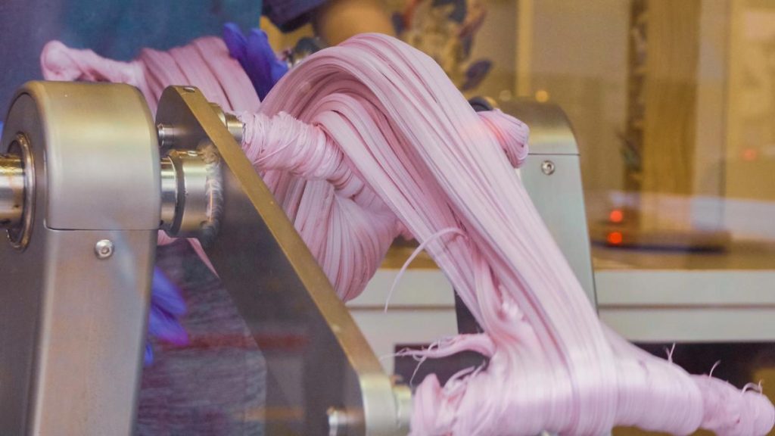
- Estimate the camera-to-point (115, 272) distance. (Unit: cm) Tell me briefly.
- Point (115, 272) sits about 96.8 cm away.
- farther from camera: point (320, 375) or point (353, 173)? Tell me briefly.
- Point (353, 173) is more distant.
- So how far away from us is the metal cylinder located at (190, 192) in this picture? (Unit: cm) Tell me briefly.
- The camera is 98.6 cm from the metal cylinder located at (190, 192).
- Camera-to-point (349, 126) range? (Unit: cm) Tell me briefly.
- 104.3 cm, roughly.
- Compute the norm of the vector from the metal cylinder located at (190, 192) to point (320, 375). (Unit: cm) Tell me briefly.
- About 19.7 cm, straight-line.
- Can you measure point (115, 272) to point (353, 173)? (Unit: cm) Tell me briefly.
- My estimate is 19.4 cm.
